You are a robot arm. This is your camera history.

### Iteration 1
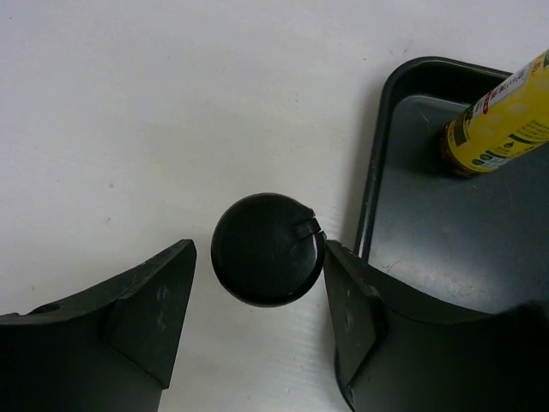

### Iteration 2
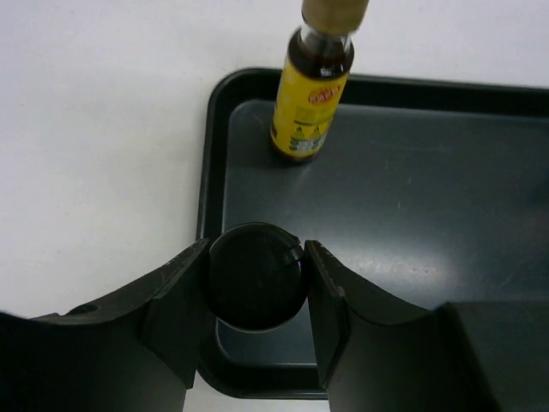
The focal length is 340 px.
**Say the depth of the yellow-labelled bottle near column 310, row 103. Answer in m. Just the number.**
0.195

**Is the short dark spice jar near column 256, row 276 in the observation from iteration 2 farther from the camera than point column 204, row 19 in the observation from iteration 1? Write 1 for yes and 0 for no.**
0

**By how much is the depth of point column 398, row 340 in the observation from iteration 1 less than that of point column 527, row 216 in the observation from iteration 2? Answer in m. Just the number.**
0.216

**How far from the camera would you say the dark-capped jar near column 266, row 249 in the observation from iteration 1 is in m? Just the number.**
0.119

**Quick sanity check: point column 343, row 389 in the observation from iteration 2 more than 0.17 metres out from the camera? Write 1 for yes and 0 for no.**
0

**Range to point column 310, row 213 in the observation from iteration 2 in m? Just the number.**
0.265

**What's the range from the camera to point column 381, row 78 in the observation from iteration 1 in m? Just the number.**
0.252

